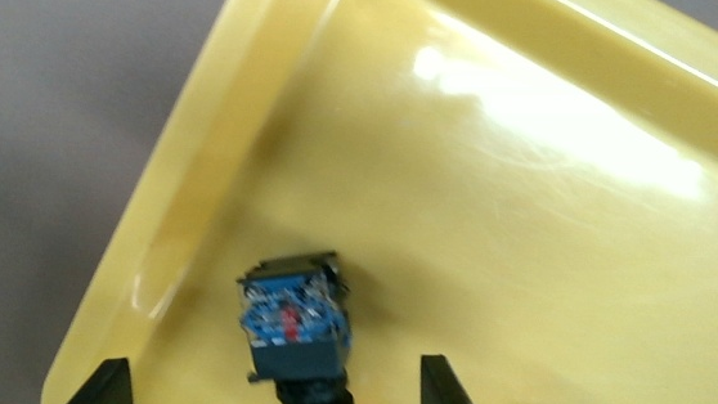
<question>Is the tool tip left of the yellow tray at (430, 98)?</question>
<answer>yes</answer>
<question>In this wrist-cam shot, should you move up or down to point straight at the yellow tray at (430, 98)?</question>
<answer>Up, in its own frame.</answer>
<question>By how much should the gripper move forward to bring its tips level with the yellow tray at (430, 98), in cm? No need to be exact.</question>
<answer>Close to 2 cm.</answer>
